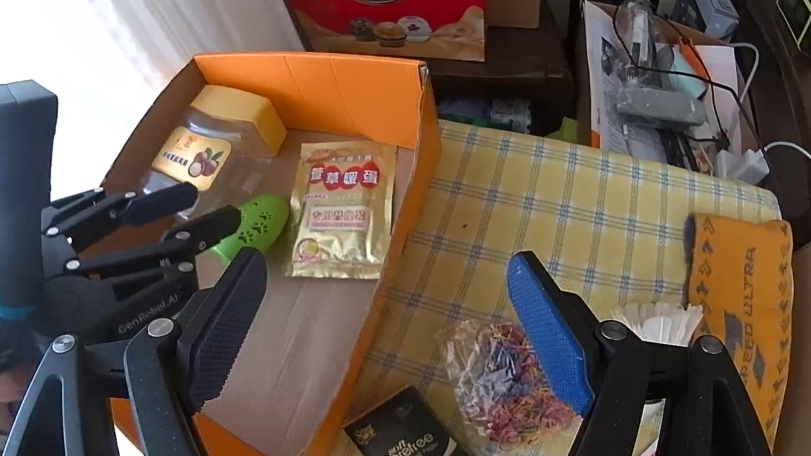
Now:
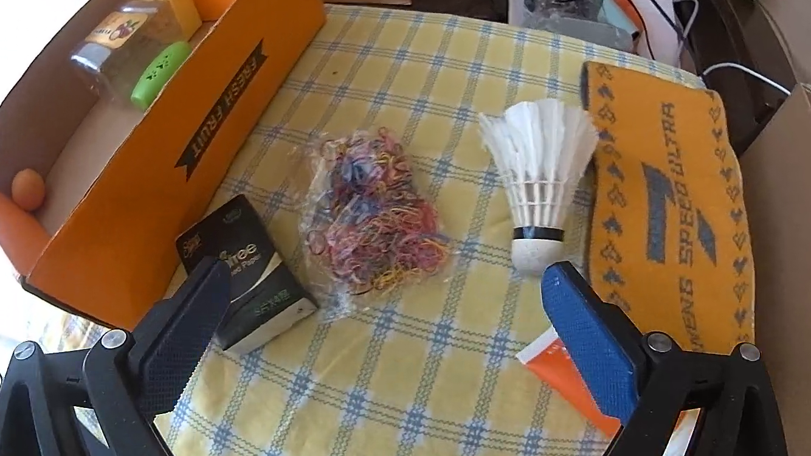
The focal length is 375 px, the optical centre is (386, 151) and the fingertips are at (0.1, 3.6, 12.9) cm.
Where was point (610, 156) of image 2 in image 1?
[703, 313]
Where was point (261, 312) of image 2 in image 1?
out of view
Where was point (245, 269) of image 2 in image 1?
[426, 454]
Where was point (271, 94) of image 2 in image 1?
[400, 250]
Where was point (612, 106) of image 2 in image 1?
[710, 259]
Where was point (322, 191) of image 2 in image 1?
[477, 372]
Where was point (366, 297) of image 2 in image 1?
[514, 448]
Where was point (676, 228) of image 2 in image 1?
[739, 366]
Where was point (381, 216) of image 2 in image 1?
[532, 394]
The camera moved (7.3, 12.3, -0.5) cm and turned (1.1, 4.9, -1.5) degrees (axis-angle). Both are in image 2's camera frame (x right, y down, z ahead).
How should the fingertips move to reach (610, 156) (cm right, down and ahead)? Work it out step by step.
Match in image 1: (703, 313)
Lens distortion: too large to triangulate
Depth ≈ 19.7 cm
Right of the camera ≈ 13.5 cm
Down from the camera ≈ 0.3 cm
Offset = (right, down, depth) - fingertips = (13.5, 0.3, 19.7) - (0.1, 3.6, 12.9) = (13.4, -3.3, 6.8) cm
Between the fingers? no
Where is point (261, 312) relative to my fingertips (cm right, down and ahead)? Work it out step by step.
Match in image 1: out of view, so can't triangulate
Depth ≈ 15.5 cm
Right of the camera ≈ -5.8 cm
Down from the camera ≈ 7.4 cm
Offset = (right, down, depth) - fingertips = (-5.8, 7.4, 15.5) - (0.1, 3.6, 12.9) = (-5.9, 3.8, 2.6) cm
Between the fingers? no
